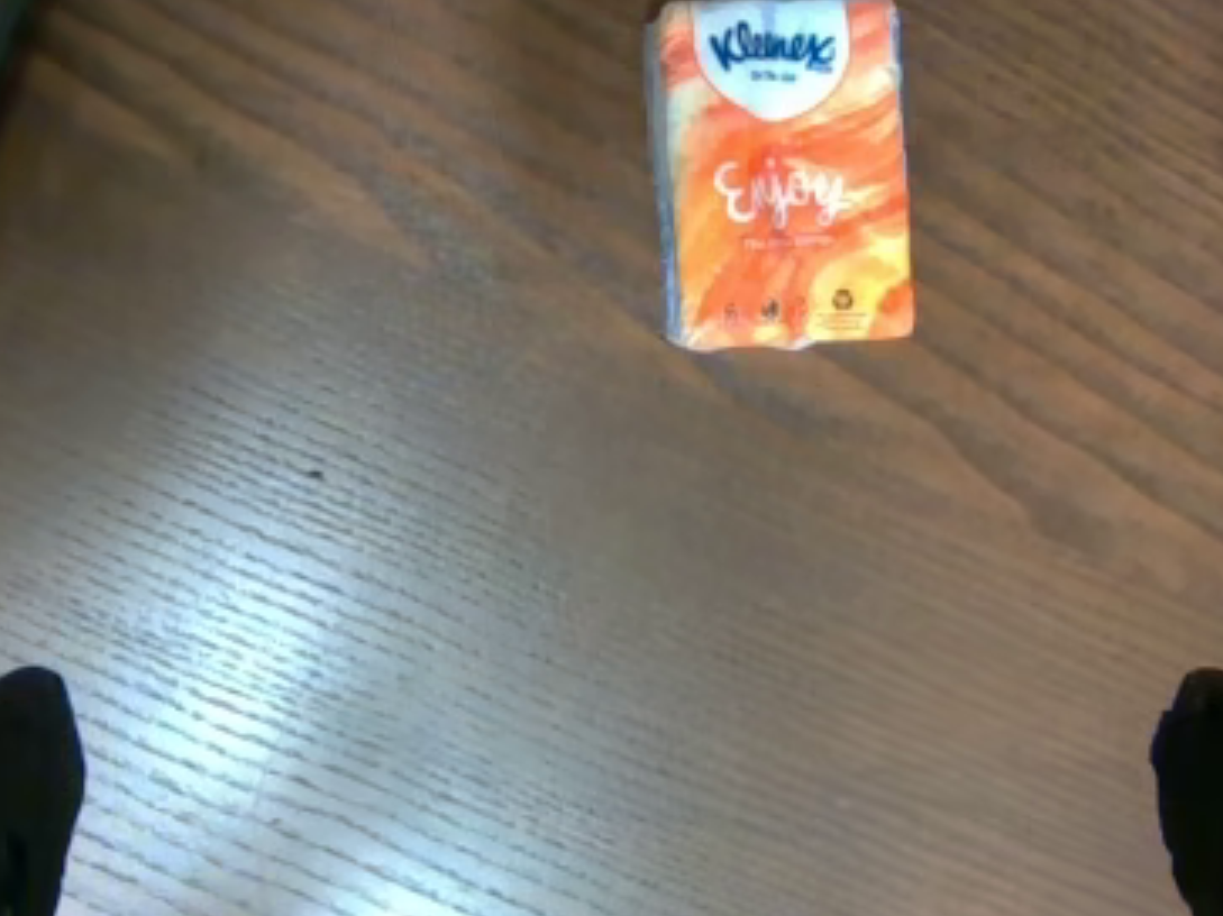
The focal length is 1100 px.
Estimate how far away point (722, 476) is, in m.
0.267
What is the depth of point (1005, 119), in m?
0.264
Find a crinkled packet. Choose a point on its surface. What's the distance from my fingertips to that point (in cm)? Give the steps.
Where the fingertips would meet: pixel (598, 737), depth ≈ 9.5 cm
Crinkled packet: pixel (769, 58), depth ≈ 23.1 cm
Forward = object depth - fingertip depth = 23.1 - 9.5 = 13.6 cm
Right of the fingertips ≈ 3.5 cm
Down from the fingertips ≈ -9.5 cm
Straight-line distance = √(forward² + right² + down²) = √(13.6² + 3.5² + (-9.5)²) = 17.0 cm
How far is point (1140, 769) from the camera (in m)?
0.284
